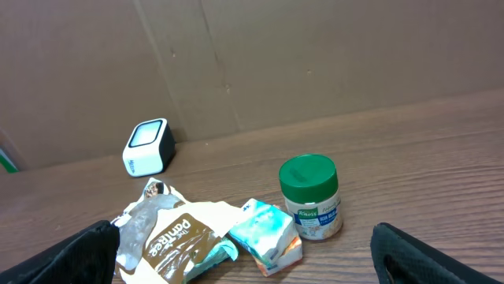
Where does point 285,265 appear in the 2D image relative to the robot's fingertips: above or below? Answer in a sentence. Point 285,265 appears below the robot's fingertips in the 2D image.
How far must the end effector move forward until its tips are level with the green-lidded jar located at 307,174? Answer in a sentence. Along where the gripper points, the separation between its tips and the green-lidded jar located at 307,174 is 16.9 cm.
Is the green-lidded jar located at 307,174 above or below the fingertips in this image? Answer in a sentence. The green-lidded jar located at 307,174 appears above the fingertips in the image.
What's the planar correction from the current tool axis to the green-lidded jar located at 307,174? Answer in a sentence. In the end effector's frame, pointing the fingers straight at the green-lidded jar located at 307,174 calls for a shift of 6.2 cm right and 7.9 cm down.
